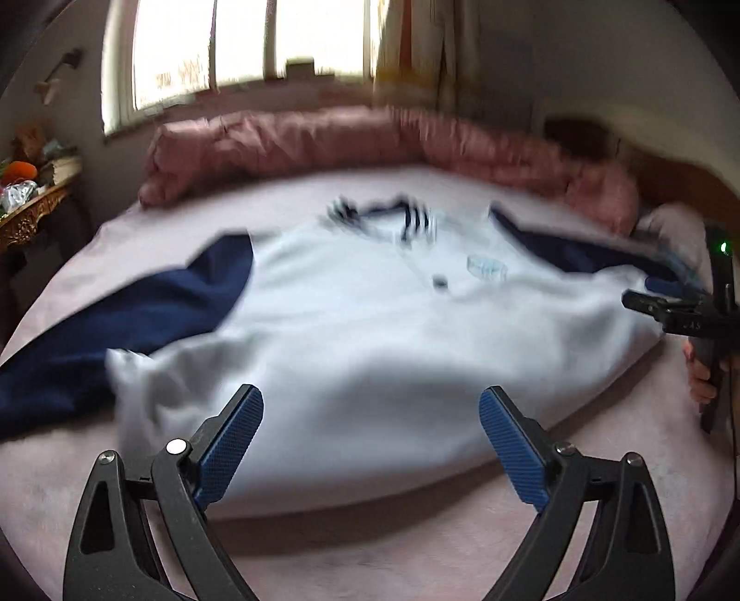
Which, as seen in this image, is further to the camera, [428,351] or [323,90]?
[323,90]

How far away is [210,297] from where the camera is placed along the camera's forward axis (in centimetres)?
28.5

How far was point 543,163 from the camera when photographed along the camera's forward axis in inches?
27.74

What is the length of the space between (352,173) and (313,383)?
29.57 inches

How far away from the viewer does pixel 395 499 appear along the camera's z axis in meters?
0.14

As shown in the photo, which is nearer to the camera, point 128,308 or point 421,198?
point 128,308

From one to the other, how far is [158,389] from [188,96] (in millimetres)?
1321

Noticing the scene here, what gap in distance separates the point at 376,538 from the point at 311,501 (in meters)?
0.04

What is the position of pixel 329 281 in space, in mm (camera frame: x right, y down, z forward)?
(-43, -31, 317)

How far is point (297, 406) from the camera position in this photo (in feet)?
0.49

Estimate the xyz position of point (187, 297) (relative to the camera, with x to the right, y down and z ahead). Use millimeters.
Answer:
(-210, -13, 283)

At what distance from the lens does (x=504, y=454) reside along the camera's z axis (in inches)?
3.07

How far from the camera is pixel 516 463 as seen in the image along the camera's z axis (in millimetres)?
69

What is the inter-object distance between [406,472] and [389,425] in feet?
0.10

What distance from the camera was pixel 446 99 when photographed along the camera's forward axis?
2.993 ft

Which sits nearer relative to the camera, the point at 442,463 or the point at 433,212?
the point at 442,463

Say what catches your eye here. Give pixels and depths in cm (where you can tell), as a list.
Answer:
- white jacket (370, 342): 18.7 cm
- wide bed (370, 546): 11.6 cm
- cluttered wooden side table (28, 208)

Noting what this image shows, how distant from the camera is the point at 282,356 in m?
0.18
